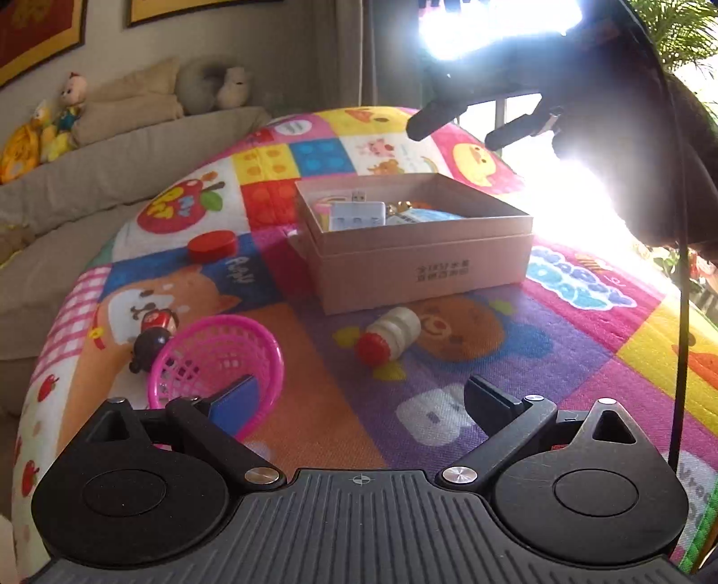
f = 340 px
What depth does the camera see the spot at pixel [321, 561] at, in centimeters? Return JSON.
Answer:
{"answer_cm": 3.9}
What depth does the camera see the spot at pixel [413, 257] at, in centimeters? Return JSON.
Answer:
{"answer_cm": 25.6}
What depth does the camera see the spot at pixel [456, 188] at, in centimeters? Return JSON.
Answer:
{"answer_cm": 39.5}
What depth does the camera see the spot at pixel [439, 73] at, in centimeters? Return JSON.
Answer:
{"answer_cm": 14.8}
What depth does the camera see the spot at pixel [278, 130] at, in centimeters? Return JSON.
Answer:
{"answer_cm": 58.2}
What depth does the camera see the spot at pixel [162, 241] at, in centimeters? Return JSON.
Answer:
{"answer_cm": 39.2}
